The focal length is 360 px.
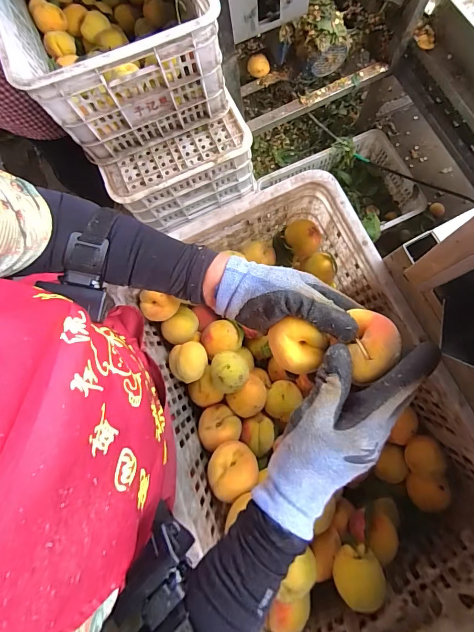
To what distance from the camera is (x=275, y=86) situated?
5.000 ft

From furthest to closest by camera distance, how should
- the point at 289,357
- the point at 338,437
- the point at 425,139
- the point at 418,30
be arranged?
1. the point at 425,139
2. the point at 418,30
3. the point at 289,357
4. the point at 338,437

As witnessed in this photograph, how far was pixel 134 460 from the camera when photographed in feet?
1.010

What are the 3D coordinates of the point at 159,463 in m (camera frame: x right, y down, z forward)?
(-0.068, 0.124, 0.375)

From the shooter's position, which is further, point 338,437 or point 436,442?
point 436,442

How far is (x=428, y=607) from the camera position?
0.484 metres

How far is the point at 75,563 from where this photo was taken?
9.59 inches

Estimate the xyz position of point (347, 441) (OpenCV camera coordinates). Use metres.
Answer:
(0.089, 0.090, 0.306)

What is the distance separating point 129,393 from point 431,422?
45.0cm

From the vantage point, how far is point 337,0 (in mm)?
1021

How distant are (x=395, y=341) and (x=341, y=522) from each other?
383 mm

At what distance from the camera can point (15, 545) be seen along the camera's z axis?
0.212m

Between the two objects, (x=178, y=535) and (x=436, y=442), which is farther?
(x=436, y=442)

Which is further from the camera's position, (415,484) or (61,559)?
(415,484)

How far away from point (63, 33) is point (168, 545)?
0.928 m

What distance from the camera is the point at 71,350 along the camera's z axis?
0.874 ft

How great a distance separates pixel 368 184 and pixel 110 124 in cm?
107.5

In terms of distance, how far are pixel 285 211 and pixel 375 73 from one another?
0.903 metres

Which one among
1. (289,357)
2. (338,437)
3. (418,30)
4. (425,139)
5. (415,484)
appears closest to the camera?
(338,437)

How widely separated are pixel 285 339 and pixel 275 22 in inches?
31.68

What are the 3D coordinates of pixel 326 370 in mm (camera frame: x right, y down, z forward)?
(80, 39, 322)

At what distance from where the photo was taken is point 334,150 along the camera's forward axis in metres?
1.249

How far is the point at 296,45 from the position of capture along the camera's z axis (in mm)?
943
